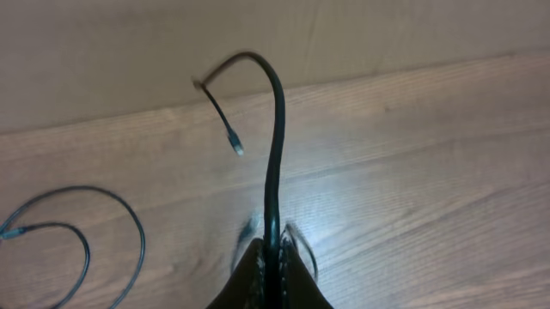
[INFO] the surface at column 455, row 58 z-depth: 21.2 inches.
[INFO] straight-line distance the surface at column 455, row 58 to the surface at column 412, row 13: 8.0 inches.
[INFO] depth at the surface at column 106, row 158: 17.2 inches.
